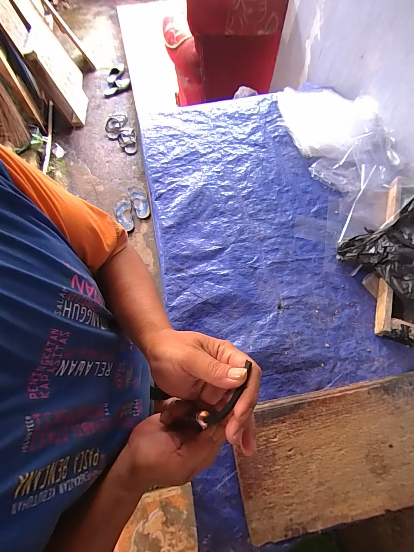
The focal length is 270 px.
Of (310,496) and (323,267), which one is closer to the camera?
(310,496)

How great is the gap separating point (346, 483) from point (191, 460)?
0.317m

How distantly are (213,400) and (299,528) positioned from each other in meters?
0.291

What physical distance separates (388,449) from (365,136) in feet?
2.505

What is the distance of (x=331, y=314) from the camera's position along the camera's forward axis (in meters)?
0.574

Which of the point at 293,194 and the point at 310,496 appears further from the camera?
the point at 293,194

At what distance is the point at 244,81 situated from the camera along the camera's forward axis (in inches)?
54.92

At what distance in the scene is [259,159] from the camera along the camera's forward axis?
0.761m

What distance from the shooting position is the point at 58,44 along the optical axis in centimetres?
199.9

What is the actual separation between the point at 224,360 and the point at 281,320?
12.94 inches

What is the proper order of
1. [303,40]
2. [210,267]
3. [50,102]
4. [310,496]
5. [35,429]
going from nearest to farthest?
[35,429], [310,496], [210,267], [303,40], [50,102]

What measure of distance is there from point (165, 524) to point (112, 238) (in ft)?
3.989

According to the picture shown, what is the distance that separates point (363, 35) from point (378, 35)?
0.199ft

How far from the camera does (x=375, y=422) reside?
469 millimetres

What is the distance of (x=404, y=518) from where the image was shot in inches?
37.26

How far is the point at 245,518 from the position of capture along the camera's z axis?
0.424 metres

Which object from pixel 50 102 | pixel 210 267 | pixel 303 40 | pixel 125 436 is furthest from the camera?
pixel 50 102

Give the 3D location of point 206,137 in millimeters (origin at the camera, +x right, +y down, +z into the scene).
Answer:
(-1, -401, 789)

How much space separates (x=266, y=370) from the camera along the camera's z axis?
20.43 inches

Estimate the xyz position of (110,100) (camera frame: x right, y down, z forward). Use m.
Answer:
(-0.746, -1.360, 2.113)

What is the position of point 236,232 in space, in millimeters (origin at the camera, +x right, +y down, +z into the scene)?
(72, -105, 655)

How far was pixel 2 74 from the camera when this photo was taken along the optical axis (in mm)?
1505

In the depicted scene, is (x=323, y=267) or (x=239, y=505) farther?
(x=323, y=267)
